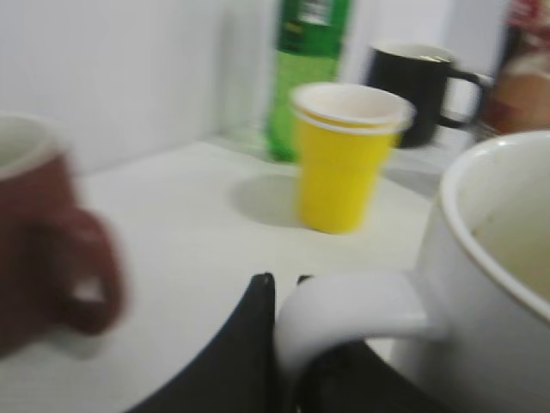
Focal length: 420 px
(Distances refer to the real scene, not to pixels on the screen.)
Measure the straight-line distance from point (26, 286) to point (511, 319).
That's roughly 17.5 cm.
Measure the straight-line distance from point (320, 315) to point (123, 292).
That's roughly 12.4 cm.
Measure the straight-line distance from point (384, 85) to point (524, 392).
That's roughly 36.7 cm.
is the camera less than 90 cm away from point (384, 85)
yes
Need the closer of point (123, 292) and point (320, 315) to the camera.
Point (320, 315) is closest.
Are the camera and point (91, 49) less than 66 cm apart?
yes
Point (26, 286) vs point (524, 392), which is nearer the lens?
Point (524, 392) is closest.
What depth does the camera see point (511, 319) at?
It's 6.1 cm away.
